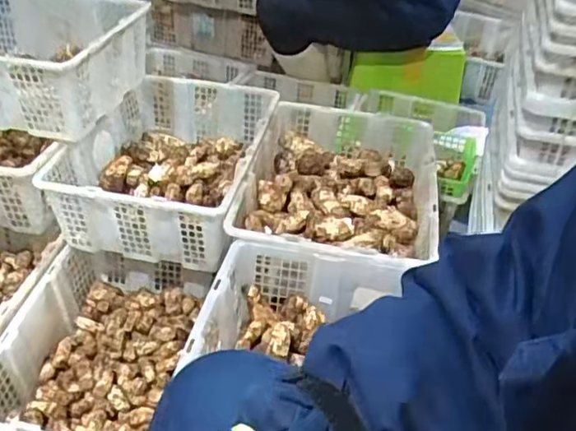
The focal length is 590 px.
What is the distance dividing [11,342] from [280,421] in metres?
0.75

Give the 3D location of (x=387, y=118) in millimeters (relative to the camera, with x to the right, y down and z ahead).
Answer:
(206, -201, 1233)

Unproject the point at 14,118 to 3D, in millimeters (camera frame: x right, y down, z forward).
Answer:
(-471, -166, 1022)

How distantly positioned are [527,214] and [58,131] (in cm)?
88.5

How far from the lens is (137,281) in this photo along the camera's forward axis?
3.952 feet

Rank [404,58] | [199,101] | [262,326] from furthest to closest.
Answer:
[404,58] > [199,101] > [262,326]

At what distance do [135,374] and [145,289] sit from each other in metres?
0.19

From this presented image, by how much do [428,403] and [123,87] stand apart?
3.254 feet

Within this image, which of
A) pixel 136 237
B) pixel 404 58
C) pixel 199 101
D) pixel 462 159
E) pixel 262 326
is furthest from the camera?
pixel 404 58

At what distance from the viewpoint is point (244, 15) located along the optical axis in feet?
4.66

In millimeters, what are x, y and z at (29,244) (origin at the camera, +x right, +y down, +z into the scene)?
(-542, 61, 1243)

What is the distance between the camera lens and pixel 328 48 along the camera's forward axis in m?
1.46

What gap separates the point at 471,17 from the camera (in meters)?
2.11

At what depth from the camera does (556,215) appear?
329 millimetres

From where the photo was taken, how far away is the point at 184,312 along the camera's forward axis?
114.9 cm

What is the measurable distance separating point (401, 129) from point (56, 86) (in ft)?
2.29

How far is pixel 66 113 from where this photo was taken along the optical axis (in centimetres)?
101.5

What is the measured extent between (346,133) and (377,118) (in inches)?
3.38

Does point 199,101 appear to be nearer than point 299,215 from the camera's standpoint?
No

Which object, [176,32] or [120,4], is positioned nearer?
[120,4]

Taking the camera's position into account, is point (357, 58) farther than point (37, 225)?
Yes

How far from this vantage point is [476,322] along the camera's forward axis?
14.37 inches

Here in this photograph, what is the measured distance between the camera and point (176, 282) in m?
1.20
